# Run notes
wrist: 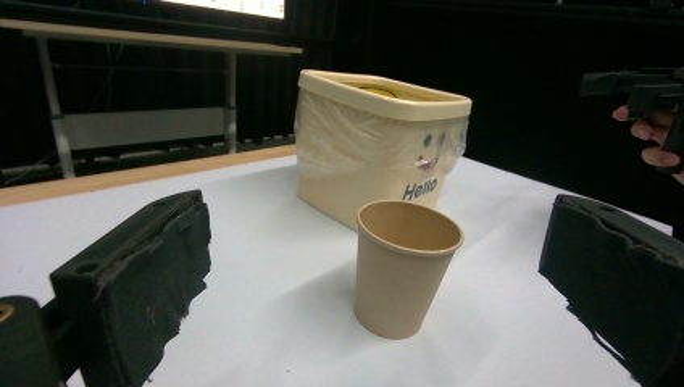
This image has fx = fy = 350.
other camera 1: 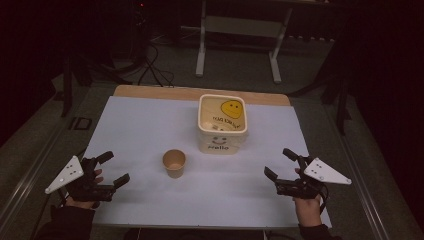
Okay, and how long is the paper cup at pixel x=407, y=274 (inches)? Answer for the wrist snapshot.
The longest side of the paper cup at pixel x=407, y=274 is approximately 3.9 in.

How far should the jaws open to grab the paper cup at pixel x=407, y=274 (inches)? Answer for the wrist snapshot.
The real-world width of the paper cup at pixel x=407, y=274 is close to 2.3 in.

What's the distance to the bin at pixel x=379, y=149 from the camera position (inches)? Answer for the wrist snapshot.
The bin at pixel x=379, y=149 is at a depth of 13.2 in.

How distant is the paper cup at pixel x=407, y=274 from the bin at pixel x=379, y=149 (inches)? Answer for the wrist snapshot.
A straight line from the bin at pixel x=379, y=149 to the paper cup at pixel x=407, y=274 would be 5.9 in long.

